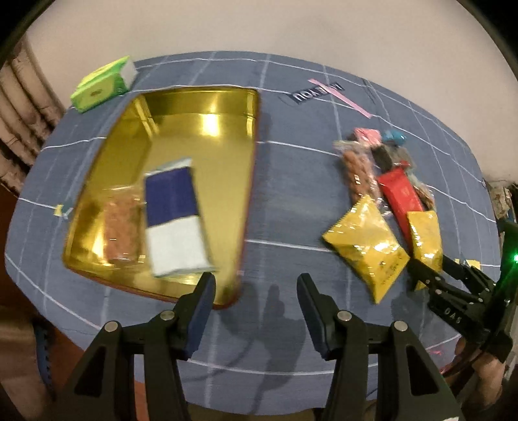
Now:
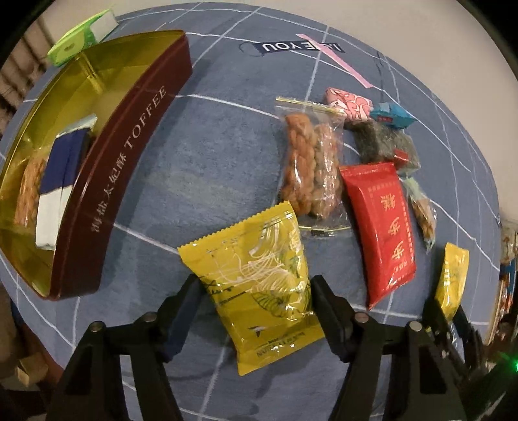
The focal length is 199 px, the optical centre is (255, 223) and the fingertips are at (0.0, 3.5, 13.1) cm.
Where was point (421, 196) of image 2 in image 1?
[420, 184]
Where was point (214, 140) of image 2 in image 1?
[303, 174]
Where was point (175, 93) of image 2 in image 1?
[258, 140]
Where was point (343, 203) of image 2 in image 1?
[383, 199]
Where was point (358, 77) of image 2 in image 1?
[361, 111]
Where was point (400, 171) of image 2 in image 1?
[405, 172]
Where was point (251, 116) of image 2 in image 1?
[317, 155]
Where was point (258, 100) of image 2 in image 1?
[315, 143]
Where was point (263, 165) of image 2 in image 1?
[336, 185]
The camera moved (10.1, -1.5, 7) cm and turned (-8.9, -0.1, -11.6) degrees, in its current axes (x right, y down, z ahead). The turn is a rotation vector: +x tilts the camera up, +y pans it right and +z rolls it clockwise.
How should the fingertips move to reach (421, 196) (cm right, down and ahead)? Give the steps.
Match in image 1: (420, 184)
Lens distortion: too large to triangulate
Depth ≈ 14.7 cm
Right of the camera ≈ 16.6 cm
Down from the camera ≈ -2.7 cm
From the fingertips = (right, down, depth) − fingertips = (16.6, -2.7, 14.7) − (0.0, 3.5, 13.1) = (16.6, -6.2, 1.6) cm
Between the fingers? no
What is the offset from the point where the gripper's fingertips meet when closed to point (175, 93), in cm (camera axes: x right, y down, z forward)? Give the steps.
Match in image 1: (258, 140)
Lens distortion: too large to triangulate
Depth ≈ 14.4 cm
Right of the camera ≈ -7.3 cm
Down from the camera ≈ -11.9 cm
From the fingertips = (right, down, depth) − fingertips = (-7.3, -11.9, 14.4) − (0.0, 3.5, 13.1) = (-7.3, -15.4, 1.3) cm
Between the fingers? no
